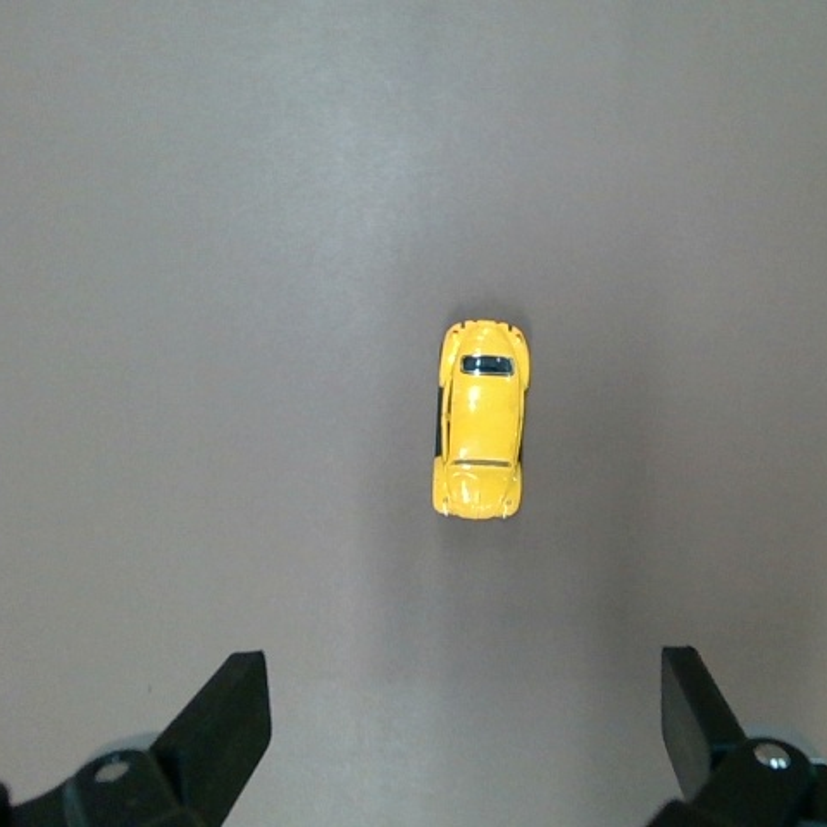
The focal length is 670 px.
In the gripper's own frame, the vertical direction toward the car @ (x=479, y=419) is up.
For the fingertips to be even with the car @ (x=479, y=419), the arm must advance 7.2 in.
